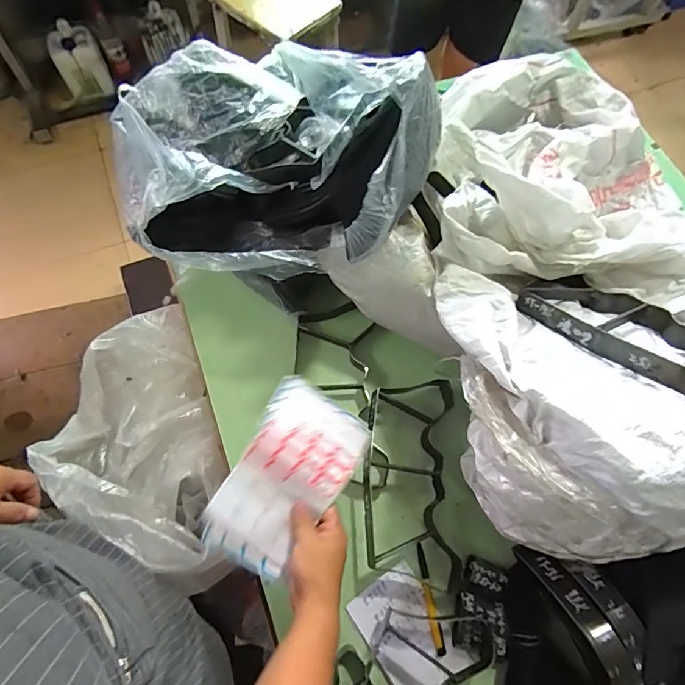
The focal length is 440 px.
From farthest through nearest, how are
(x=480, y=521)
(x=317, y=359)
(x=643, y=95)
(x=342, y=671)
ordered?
(x=643, y=95) → (x=317, y=359) → (x=480, y=521) → (x=342, y=671)

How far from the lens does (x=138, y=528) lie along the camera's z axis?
58.6 centimetres

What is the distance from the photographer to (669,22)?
6.780ft

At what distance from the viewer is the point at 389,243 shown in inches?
23.25

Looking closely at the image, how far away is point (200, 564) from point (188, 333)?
379mm

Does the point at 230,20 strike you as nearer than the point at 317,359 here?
No

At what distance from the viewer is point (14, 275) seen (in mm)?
1553

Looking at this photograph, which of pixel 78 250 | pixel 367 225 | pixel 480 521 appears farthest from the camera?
pixel 78 250

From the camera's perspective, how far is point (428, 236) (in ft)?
2.08

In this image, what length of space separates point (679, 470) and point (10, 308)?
1.83m

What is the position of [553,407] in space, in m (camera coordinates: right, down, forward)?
(0.212, 0.065, 0.442)

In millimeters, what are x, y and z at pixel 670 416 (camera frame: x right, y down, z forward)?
(322, 73, 432)

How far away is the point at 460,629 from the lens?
57.5 cm

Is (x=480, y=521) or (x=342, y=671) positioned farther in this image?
(x=480, y=521)

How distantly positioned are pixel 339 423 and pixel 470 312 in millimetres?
220

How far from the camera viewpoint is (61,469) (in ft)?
1.96

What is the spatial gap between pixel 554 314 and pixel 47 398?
4.549 ft

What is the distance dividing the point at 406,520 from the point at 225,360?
38.3cm

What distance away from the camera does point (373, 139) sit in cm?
50.3

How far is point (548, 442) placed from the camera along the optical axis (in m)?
0.47

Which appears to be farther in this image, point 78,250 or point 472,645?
point 78,250

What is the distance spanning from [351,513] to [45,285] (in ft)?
4.83

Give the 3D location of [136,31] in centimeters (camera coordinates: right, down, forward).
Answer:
(-86.0, -129.5, 183.6)
